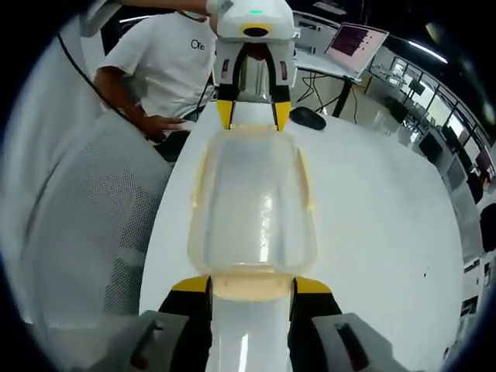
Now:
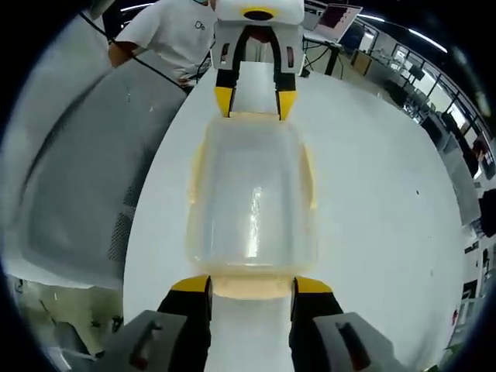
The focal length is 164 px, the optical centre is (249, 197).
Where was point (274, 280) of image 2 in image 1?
moved
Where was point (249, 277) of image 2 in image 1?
moved
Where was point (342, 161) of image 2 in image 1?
[355, 278]
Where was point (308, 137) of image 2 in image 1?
[321, 254]
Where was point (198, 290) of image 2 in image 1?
on the gripper
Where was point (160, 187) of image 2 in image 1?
hidden
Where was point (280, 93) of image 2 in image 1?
moved
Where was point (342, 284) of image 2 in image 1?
out of view
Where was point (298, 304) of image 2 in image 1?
on the gripper
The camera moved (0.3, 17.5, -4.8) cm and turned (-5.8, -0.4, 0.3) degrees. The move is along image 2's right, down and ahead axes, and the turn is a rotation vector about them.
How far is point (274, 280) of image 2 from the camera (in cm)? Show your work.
Same point in image 1: it moved, so can't triangulate
Estimated depth ≈ 11.1 cm
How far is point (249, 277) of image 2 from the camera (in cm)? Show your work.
Same point in image 1: it moved, so can't triangulate
Estimated depth ≈ 11.2 cm
